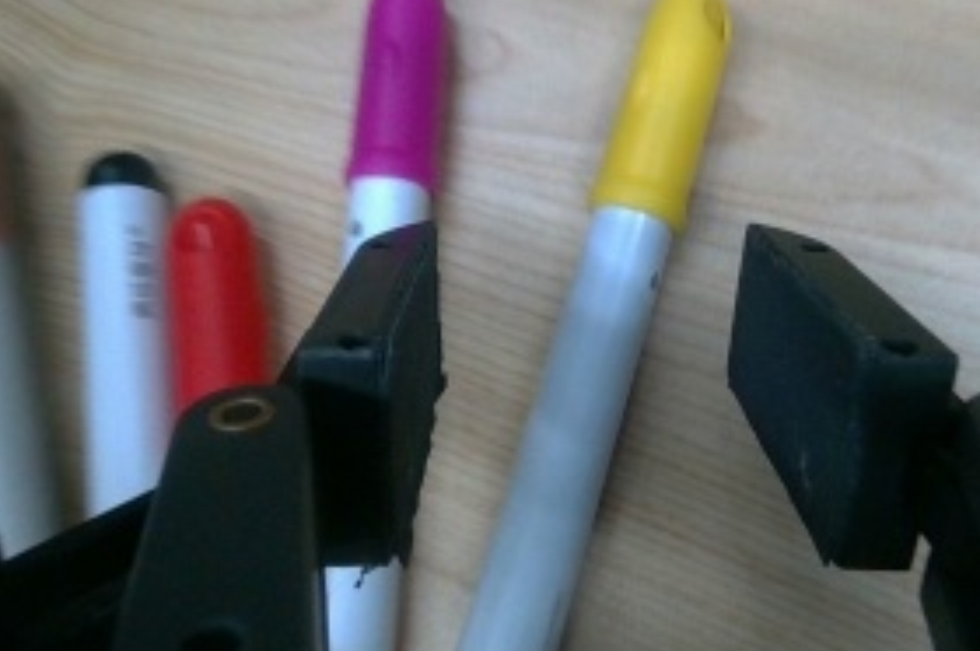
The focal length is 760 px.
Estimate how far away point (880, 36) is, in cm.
14.5
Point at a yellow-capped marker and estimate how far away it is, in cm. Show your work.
Location: (656, 145)
Opposite edges: (628, 88), (711, 113)
Apparent span = √((711 − 628)² + (113 − 88)²) = 87 px
Physical span ≈ 1.6 cm
Depth = focal length × physical span / apparent span = 760 × 1.6 / 87 = 14.0 cm
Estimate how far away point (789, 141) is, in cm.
14.3
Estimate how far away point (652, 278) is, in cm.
13.0
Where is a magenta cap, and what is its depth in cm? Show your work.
Location: (397, 120)
Opposite edges: (361, 68), (444, 79)
Apparent span = √((444 − 361)² + (79 − 68)²) = 84 px
Physical span ≈ 1.6 cm
Depth = focal length × physical span / apparent span = 760 × 1.6 / 84 = 14.5 cm
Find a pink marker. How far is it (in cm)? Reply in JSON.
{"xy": [404, 68], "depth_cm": 14.1}
